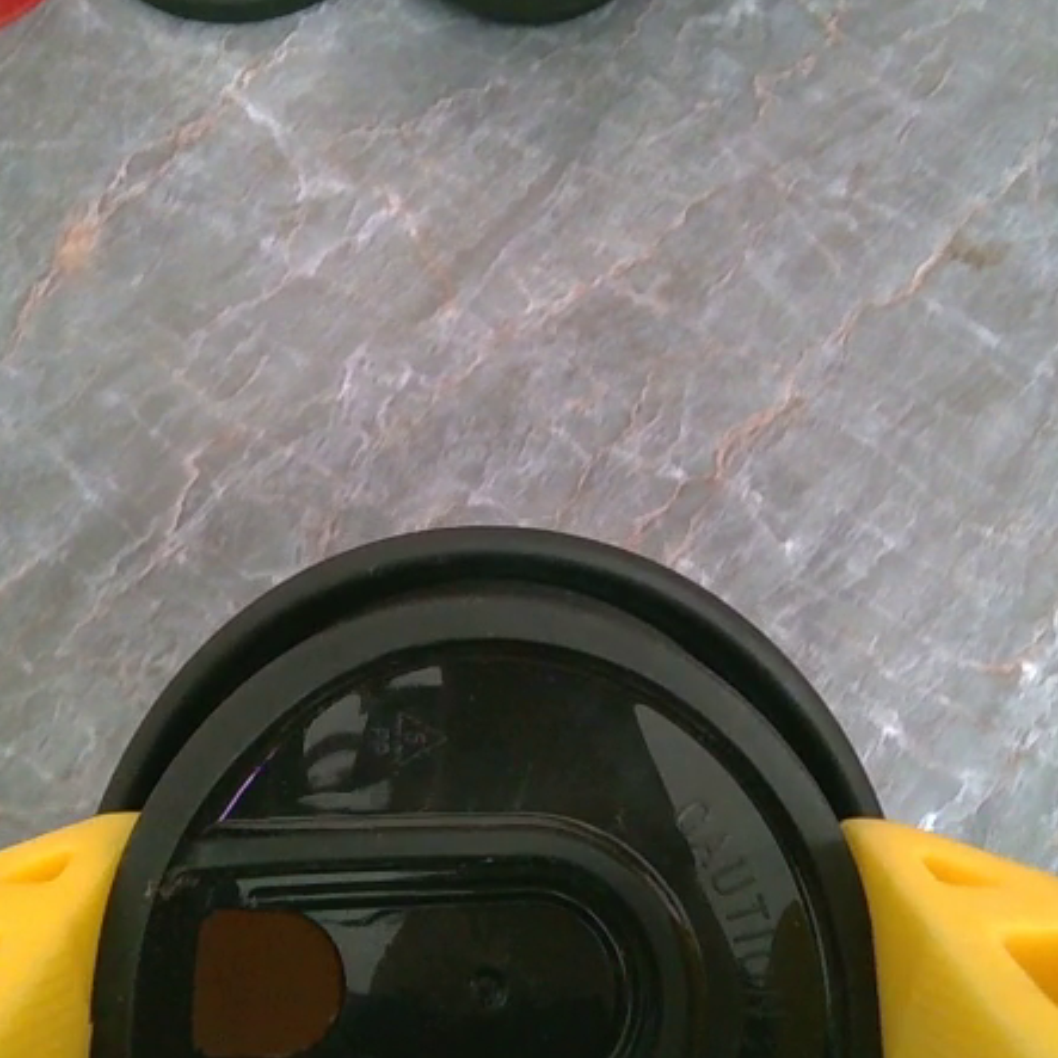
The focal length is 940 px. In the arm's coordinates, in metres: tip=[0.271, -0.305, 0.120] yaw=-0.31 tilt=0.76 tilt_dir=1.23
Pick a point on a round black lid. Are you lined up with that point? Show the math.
Round black lid: at (490, 803)
Going straight down, the gripper lands at: (494, 877)
Offset right in the picture ~ 0.000 m
Offset up in the picture ~ 0.007 m
Picture right, in the arm's axes = (cos(yaw), sin(yaw)) = (cos(-0.31), sin(-0.31)) = (0.952, -0.305)
Picture up, in the arm's axes = (-sin(yaw), cos(yaw)) = (0.305, 0.952)
Move = offset right * picture right + offset up * picture up = 0.000 * (0.952, -0.305) + 0.007 * (0.305, 0.952) = (0.002, 0.007) m
Target = tip + move = (0.271, -0.305) + (0.002, 0.007) = (0.273, -0.298) m
Distance to move = sqrt(0.002**2 + 0.007**2) = 0.007 m
Lined up (within 0.02 m)? 0.007 < 0.02, so yes
